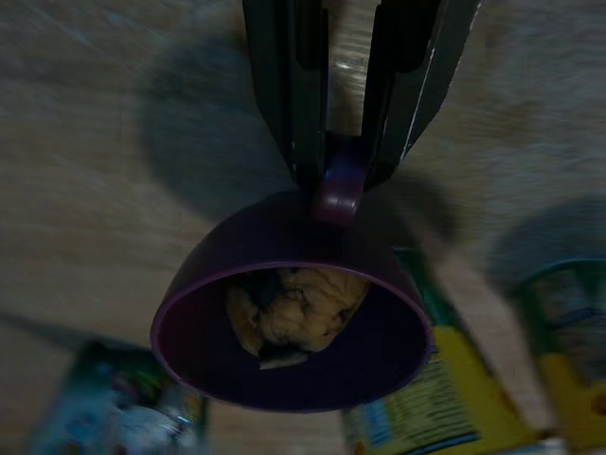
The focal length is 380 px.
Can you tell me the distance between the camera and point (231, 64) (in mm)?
147

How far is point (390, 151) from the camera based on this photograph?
0.082 meters

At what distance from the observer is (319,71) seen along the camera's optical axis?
0.068 m

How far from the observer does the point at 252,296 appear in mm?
155

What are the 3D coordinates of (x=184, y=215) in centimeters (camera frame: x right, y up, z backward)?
(-6.4, 1.1, -20.0)

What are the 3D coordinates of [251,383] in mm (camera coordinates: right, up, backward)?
(-24, -65, -165)

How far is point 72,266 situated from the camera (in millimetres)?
223

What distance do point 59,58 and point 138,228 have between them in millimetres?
90

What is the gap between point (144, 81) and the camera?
0.151 m

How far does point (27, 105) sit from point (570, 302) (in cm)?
27.8

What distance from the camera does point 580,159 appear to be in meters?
0.173

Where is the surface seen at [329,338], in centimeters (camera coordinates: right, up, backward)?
(1.0, -4.1, -15.1)

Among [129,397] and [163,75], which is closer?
[163,75]

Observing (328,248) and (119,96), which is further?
(119,96)

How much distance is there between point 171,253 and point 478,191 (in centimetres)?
17.0

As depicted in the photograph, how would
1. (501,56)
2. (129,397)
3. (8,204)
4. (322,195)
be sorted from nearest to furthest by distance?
(322,195)
(501,56)
(8,204)
(129,397)

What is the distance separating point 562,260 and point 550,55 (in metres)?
0.123

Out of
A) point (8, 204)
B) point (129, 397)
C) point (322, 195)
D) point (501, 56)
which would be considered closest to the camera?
point (322, 195)

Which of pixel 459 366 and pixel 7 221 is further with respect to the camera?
pixel 7 221

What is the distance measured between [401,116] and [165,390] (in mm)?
243

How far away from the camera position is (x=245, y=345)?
15.8 cm

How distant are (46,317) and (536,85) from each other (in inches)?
12.16

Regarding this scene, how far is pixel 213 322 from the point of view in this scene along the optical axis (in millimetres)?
167
